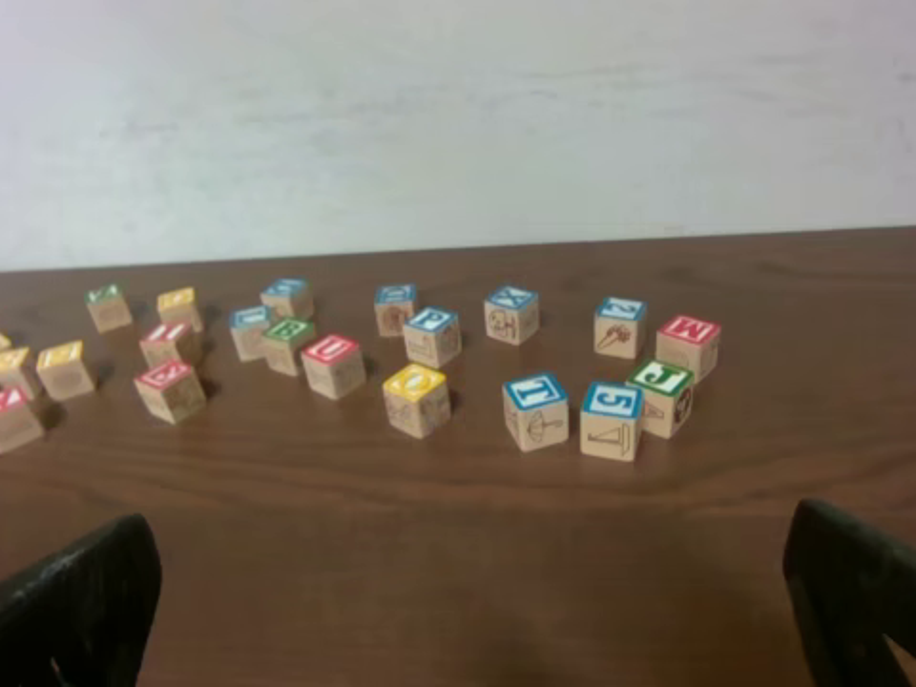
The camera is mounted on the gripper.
Q1. how wide would u say the red-faced cube @ (333, 355) is
I need it in metres.
A1. Around 0.037 m

Q2. Find the distance between the red-faced cube @ (333, 355) and the camera. I need it in metres.
A2. Around 0.415 m

